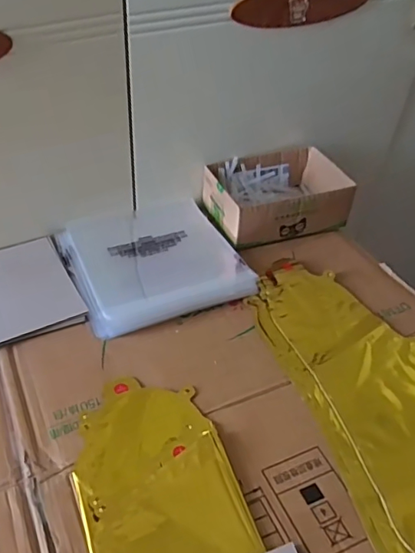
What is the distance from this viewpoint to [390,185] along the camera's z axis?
1368 mm

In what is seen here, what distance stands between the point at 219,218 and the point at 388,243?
81.7 cm

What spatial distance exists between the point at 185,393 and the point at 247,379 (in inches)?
2.96

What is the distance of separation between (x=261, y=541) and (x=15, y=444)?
25.3 centimetres

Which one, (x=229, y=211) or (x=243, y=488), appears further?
(x=229, y=211)

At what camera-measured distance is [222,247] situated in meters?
0.71

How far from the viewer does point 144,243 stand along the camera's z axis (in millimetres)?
709

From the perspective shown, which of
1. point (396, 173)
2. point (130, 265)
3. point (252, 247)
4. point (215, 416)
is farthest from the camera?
point (396, 173)

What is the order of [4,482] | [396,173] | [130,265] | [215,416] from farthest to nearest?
[396,173] → [130,265] → [215,416] → [4,482]

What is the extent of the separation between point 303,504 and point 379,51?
2.149 feet

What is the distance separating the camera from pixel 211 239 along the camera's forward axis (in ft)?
2.36

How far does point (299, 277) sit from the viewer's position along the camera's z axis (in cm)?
68.0

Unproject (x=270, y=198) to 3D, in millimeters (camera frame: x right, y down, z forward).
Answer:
(90, -114, 756)

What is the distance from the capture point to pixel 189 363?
1.884 ft

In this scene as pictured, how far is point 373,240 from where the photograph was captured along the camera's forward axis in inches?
55.92

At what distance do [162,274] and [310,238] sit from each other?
22.5cm

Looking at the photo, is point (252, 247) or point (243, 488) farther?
point (252, 247)

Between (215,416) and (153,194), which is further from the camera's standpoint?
(153,194)

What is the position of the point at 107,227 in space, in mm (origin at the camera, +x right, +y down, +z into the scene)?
(-148, -72, 730)

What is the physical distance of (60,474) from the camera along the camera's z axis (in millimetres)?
464

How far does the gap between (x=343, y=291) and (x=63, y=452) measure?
1.315ft

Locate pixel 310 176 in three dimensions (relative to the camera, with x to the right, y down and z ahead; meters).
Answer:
(0.160, -0.157, 0.822)

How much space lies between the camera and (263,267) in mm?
718
